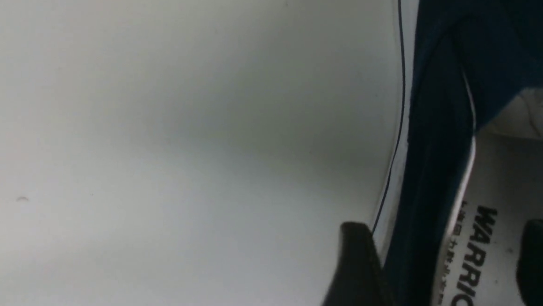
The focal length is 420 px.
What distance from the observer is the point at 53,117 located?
0.170 meters

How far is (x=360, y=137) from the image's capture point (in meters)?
0.183

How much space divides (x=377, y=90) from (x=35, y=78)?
5.55 inches

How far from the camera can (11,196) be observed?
169 millimetres

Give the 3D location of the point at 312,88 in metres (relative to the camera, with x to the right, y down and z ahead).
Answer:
(0.018, -0.028, 0.181)

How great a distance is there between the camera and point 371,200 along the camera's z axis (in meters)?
0.183

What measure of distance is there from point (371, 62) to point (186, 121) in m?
0.083

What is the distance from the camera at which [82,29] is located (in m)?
0.172

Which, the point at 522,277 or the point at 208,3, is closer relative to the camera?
the point at 522,277

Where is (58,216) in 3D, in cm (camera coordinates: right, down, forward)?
(-8.6, 2.5, 17.1)

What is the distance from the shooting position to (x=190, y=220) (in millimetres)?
176

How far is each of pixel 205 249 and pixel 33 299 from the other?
0.232 ft

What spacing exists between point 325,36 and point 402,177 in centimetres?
6.9

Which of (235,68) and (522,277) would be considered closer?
(522,277)

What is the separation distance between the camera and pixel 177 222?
0.175 metres

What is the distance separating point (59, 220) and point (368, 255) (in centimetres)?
13.1

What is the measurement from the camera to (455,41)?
181 millimetres

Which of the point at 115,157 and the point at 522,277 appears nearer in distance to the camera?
the point at 522,277

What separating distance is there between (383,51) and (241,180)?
8.3 cm

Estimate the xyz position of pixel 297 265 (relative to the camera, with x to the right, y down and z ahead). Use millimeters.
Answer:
(11, 48, 180)

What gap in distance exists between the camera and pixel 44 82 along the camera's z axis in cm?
17.0
